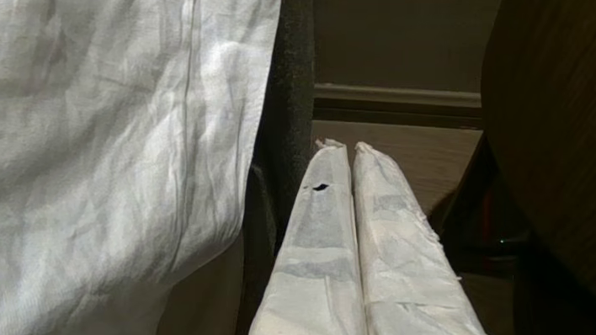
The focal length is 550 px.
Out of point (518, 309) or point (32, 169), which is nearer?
point (32, 169)

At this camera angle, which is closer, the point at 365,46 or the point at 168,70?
the point at 168,70

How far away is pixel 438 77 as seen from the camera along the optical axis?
856 millimetres

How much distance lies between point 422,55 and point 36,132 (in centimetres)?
71.5

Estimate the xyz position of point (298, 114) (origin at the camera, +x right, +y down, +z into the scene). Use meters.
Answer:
(0.001, -0.054, 0.560)

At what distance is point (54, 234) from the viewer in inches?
6.88

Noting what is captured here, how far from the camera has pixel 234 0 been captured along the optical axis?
0.252m

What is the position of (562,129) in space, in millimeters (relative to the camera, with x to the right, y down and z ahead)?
(140, -20, 289)

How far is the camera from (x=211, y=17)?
0.252 meters

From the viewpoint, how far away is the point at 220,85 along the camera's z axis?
9.89 inches

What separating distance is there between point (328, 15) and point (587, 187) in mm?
545

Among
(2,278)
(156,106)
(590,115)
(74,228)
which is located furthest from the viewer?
(590,115)

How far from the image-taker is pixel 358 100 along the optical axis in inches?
37.19

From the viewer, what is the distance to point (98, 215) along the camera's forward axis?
19.0cm

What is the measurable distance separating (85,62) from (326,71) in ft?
2.262

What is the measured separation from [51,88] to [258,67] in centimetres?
10.4

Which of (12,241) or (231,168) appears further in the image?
(231,168)

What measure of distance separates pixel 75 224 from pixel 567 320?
29.18 inches

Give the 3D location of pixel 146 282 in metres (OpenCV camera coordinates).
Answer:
(-0.056, 0.043, 0.201)

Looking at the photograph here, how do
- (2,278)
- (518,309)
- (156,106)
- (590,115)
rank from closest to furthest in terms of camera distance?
(2,278)
(156,106)
(590,115)
(518,309)

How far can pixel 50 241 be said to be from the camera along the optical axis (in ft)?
0.566

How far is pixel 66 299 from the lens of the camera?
0.168 meters

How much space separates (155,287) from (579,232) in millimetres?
236
